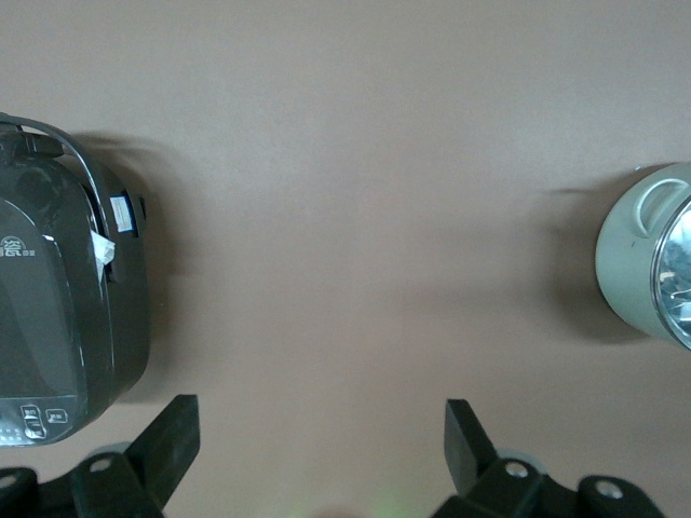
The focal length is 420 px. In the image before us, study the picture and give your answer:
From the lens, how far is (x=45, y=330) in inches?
17.58

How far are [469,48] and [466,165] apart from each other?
0.157 meters

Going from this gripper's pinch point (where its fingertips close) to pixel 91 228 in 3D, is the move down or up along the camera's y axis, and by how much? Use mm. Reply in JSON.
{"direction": "up", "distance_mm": 102}

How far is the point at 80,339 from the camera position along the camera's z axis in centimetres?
45.6

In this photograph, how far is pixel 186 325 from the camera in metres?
0.649

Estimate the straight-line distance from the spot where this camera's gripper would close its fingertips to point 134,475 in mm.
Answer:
76

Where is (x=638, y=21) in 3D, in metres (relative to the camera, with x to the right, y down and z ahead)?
(0.385, -0.323, 0.553)

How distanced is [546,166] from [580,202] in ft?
0.236

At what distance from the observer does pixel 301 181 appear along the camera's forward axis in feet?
1.974

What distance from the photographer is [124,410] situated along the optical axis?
679 millimetres

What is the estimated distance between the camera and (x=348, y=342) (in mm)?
646

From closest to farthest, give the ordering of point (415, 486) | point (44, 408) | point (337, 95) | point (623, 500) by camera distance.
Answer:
point (623, 500)
point (44, 408)
point (337, 95)
point (415, 486)

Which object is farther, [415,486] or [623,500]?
[415,486]

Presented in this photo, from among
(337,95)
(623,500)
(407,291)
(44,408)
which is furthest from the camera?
(407,291)

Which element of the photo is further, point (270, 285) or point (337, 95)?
point (270, 285)

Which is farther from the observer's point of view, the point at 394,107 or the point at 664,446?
the point at 664,446

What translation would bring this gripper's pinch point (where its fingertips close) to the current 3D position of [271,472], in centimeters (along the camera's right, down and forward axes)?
(-11.8, 28.5, 52.8)

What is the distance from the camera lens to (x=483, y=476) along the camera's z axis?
0.360 ft

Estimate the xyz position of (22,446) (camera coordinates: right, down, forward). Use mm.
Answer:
(-380, 213, 484)

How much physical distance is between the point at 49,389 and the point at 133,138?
1.142ft

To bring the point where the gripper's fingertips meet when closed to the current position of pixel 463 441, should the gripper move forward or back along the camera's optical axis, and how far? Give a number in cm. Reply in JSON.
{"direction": "back", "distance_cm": 3.8}

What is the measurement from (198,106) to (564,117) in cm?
51.2

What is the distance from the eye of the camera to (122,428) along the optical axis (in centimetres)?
68.5

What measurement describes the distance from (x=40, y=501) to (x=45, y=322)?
16.80 inches

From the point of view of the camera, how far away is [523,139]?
58.4 centimetres

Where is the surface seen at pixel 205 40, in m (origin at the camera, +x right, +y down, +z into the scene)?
(-0.197, -0.307, 0.571)

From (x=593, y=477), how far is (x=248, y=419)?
0.645 meters
